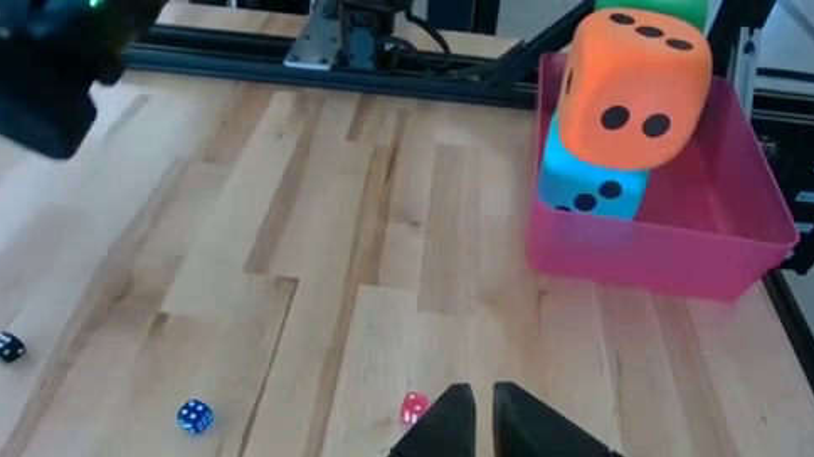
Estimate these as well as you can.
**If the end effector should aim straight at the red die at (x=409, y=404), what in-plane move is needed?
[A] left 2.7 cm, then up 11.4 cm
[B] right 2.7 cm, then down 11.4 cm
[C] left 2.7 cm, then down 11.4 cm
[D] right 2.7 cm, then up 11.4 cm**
C

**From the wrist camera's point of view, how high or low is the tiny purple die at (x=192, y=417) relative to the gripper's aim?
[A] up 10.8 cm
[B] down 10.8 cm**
B

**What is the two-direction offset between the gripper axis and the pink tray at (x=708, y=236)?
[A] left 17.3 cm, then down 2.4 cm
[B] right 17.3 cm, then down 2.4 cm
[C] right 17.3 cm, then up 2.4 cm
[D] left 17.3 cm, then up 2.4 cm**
B

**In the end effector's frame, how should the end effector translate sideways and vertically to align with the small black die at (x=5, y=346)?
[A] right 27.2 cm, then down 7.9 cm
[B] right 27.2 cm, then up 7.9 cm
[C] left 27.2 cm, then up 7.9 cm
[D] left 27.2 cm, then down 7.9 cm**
D

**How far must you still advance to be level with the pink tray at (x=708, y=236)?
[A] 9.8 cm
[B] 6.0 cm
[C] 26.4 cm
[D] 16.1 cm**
C

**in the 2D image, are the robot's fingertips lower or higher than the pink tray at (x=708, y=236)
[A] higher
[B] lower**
B

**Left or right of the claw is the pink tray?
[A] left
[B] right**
B

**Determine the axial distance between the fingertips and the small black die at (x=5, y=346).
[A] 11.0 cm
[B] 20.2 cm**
B

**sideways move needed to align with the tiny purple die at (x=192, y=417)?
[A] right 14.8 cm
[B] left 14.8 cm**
B

